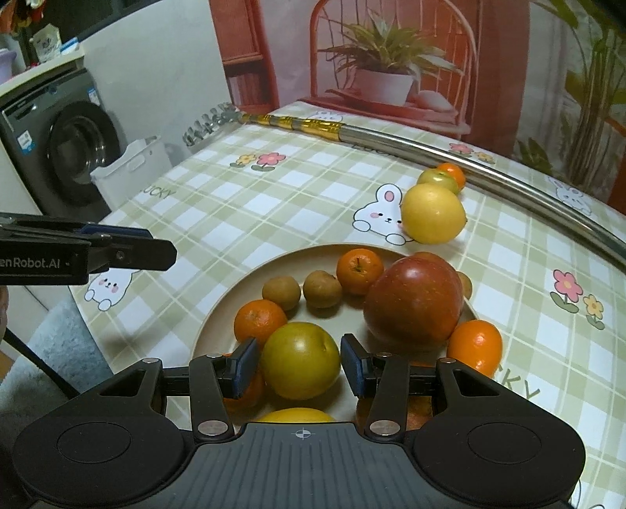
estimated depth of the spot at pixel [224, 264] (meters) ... 0.28
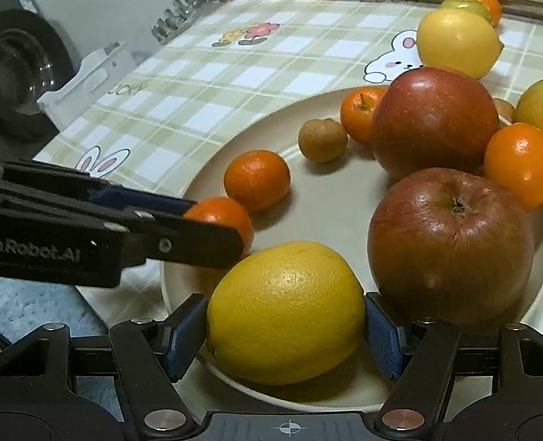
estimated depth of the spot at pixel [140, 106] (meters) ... 0.41
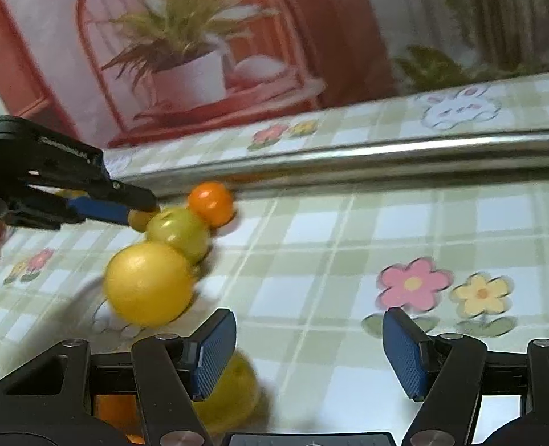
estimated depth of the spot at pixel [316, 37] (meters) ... 0.61
